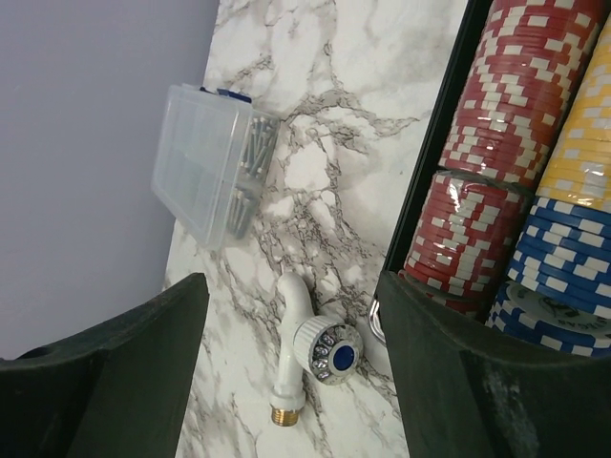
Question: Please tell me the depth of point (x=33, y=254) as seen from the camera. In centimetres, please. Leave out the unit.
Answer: 50

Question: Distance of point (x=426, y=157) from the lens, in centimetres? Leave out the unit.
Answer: 17

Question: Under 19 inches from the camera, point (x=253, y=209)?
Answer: Yep.

